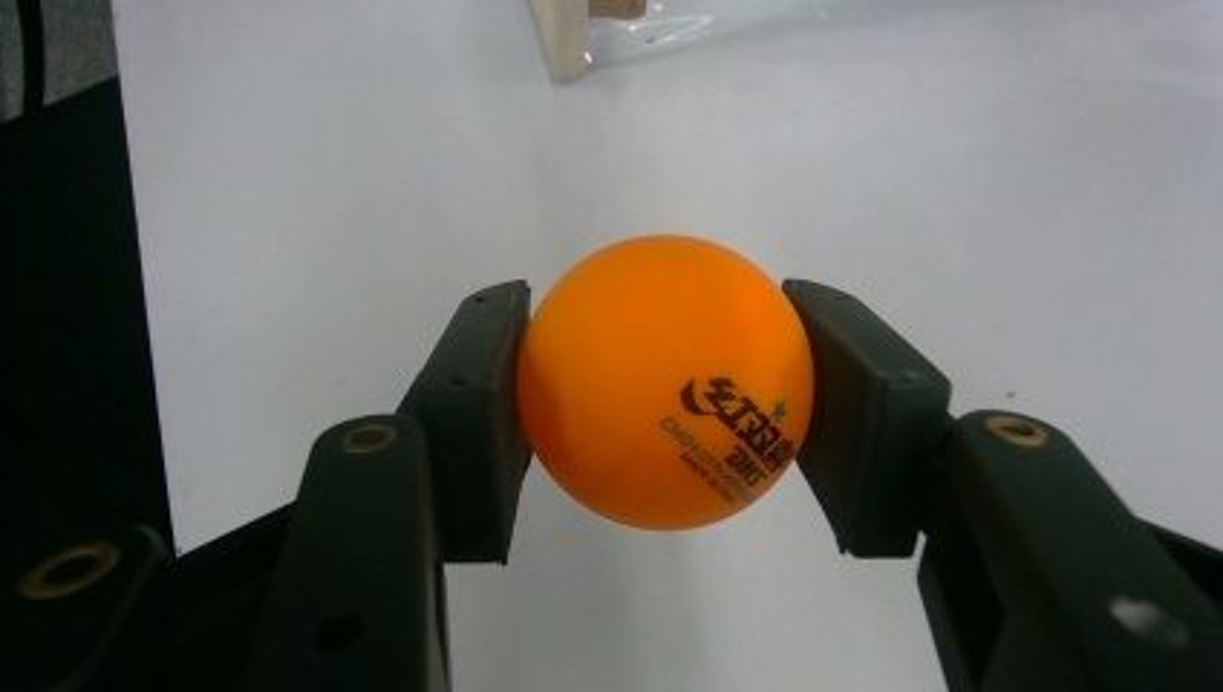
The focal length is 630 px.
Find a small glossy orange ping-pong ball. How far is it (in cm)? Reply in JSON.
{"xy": [667, 370], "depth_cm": 8.3}
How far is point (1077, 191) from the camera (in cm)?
20.0
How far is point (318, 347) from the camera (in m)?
0.22
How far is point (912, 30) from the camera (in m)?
0.21
